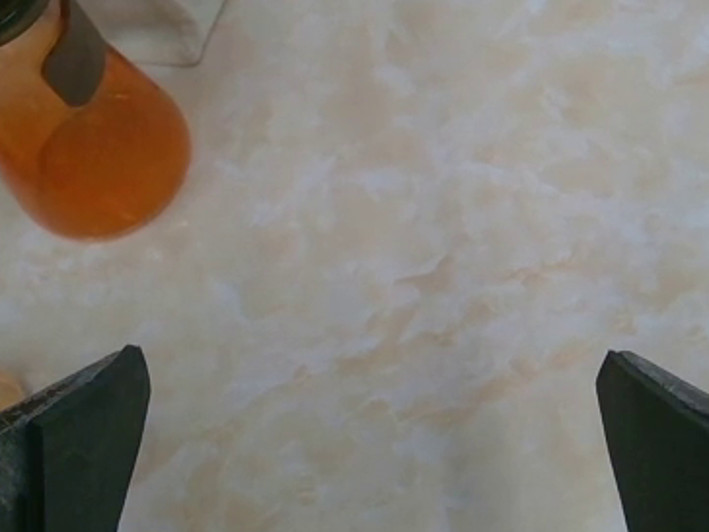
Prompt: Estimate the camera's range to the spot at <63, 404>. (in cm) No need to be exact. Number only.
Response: 11

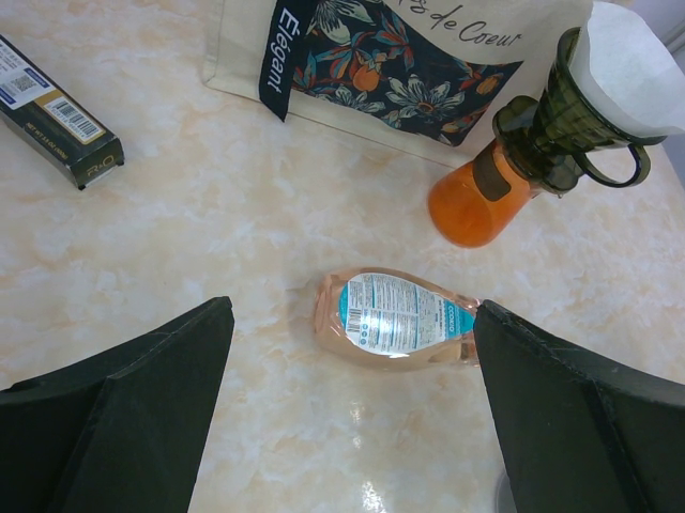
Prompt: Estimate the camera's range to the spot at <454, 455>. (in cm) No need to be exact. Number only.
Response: 37

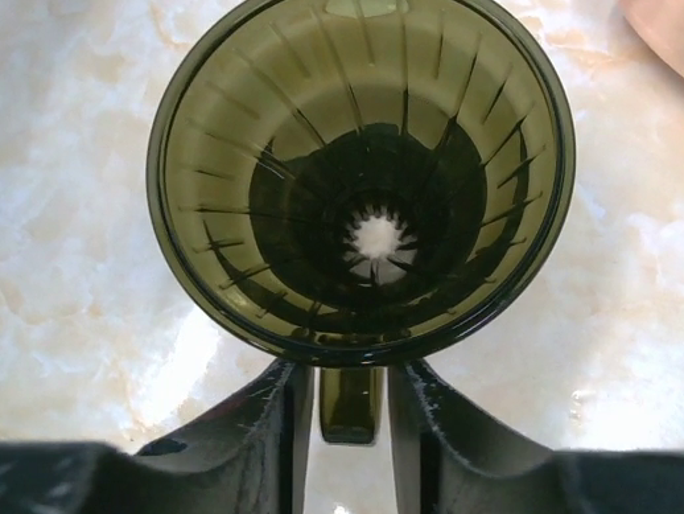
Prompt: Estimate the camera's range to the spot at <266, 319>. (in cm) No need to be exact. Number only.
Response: 12

